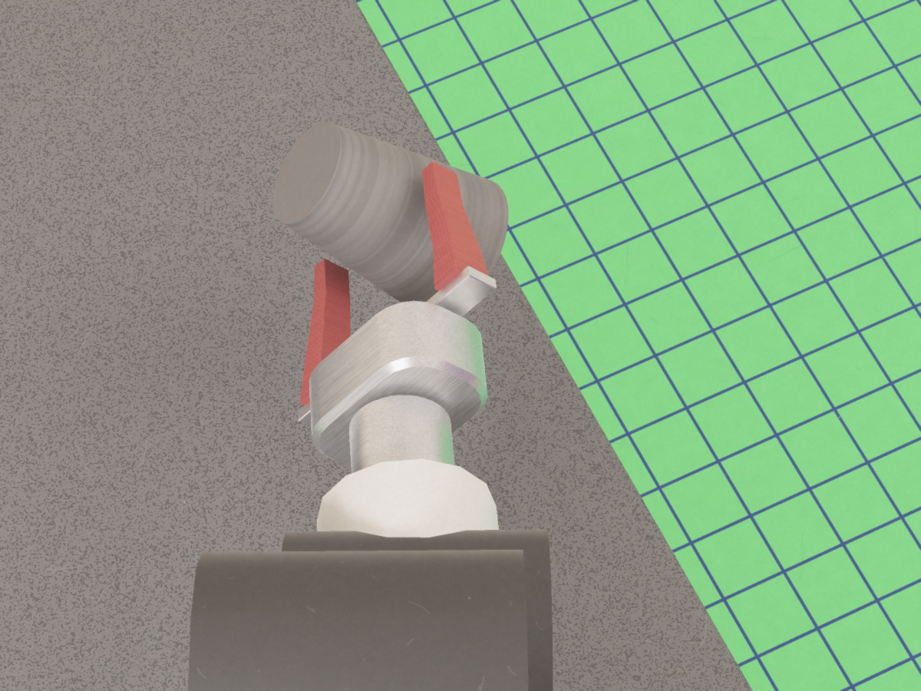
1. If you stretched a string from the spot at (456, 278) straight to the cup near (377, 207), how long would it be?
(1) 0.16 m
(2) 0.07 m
(2)
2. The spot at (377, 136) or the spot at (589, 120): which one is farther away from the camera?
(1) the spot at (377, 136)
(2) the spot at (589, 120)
(2)
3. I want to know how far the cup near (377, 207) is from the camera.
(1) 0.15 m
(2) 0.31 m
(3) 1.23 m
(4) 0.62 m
(3)
